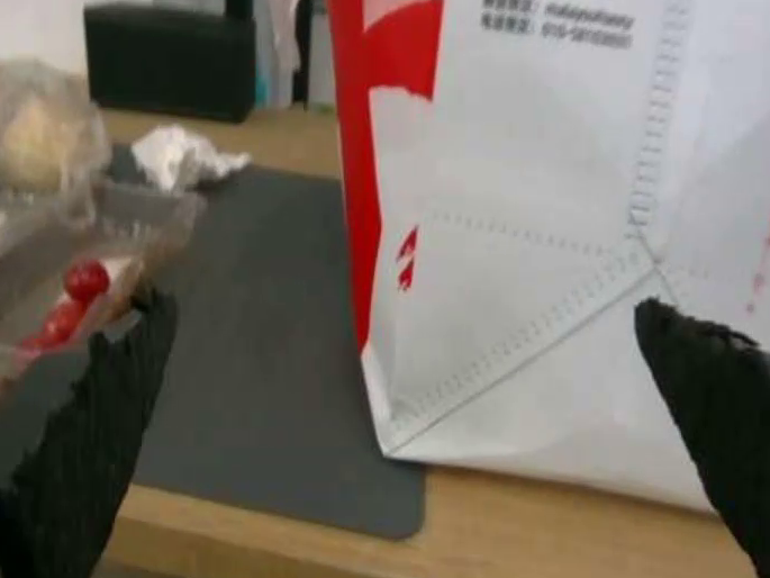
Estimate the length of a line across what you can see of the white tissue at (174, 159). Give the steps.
Physical size ≈ 8.9 cm
Edge pixels: (134, 143), (222, 178)
Size in pixels = √((222 − 134)² + (178 − 143)²) = 95 px
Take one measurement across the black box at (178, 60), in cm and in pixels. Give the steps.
Physical size ≈ 21.4 cm
Edge pixels: (86, 50), (255, 70)
Size in pixels = √((255 − 86)² + (70 − 50)²) = 170 px
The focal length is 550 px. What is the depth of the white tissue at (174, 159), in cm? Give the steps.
Distance from the camera = focal length × physical size / size in pixels = 550 × 8.9 / 95 = 51.5 cm
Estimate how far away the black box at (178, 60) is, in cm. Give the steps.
Distance from the camera = focal length × physical size / size in pixels = 550 × 21.4 / 170 = 69.2 cm
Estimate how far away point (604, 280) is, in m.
0.229
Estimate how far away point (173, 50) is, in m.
0.702
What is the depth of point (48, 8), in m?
0.857
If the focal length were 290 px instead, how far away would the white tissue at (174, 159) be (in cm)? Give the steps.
Distance from the camera = focal length × physical size / size in pixels = 290 × 8.9 / 95 = 27.2 cm
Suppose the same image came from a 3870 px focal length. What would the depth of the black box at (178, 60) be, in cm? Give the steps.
Distance from the camera = focal length × physical size / size in pixels = 3870 × 21.4 / 170 = 487.2 cm
